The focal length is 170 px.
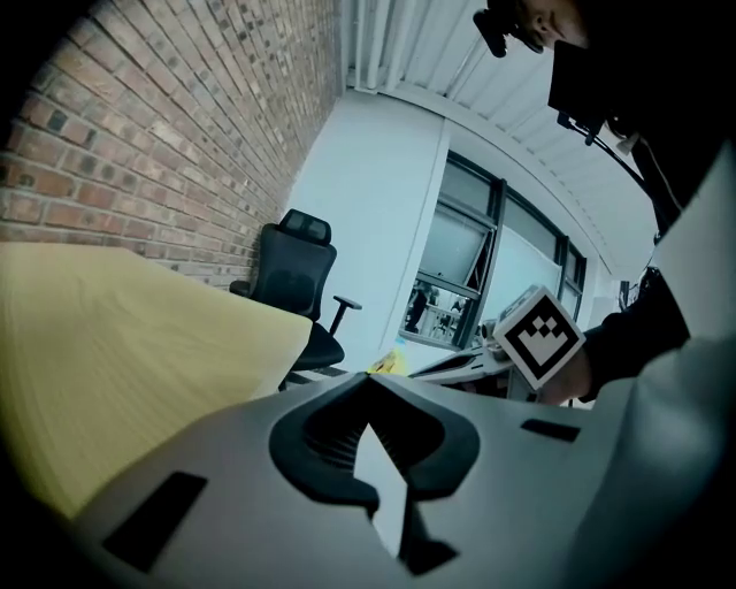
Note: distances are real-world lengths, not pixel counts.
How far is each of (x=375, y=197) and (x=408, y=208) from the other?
283 millimetres

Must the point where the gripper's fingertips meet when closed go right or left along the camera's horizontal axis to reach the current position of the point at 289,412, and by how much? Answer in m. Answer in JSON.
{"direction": "left", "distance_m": 0.038}

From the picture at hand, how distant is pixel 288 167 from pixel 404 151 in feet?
3.231

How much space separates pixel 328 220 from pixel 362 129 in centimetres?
93.2

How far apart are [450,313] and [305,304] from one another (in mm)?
1578

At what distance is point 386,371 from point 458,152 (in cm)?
245.9

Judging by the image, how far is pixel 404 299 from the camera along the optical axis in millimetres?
1347

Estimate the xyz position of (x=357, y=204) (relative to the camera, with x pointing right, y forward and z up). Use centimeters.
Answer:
(-5.8, 126.2, 66.8)

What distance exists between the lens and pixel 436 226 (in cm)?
174.2

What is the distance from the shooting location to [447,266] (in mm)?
1801

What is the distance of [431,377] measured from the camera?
0.171 metres

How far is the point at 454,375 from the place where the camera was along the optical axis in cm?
15.2

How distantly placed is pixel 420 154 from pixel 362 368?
192.7 centimetres

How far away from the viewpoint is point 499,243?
1.662 meters

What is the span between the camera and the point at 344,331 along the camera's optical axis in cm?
132.5

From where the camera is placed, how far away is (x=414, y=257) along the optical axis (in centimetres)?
133.0

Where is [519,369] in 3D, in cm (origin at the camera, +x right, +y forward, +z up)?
(12.6, 10.6, -6.5)

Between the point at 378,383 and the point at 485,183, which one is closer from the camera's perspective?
the point at 378,383

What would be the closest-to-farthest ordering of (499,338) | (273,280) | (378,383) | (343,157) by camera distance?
(378,383) < (499,338) < (273,280) < (343,157)

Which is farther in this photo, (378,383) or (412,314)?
(412,314)

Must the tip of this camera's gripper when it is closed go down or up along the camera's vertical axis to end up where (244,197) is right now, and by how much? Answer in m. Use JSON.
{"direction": "up", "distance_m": 0.535}

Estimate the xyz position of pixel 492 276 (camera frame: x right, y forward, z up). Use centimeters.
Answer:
(144.4, 169.6, 15.5)

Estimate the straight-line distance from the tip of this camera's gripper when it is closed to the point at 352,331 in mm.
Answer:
1254

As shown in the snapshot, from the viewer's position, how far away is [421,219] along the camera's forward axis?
1.314 m

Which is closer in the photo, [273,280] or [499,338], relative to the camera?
[499,338]

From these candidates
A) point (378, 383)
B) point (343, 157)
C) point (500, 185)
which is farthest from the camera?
point (500, 185)

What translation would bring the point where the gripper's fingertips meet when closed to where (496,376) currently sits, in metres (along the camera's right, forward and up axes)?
(0.114, 0.018, -0.027)
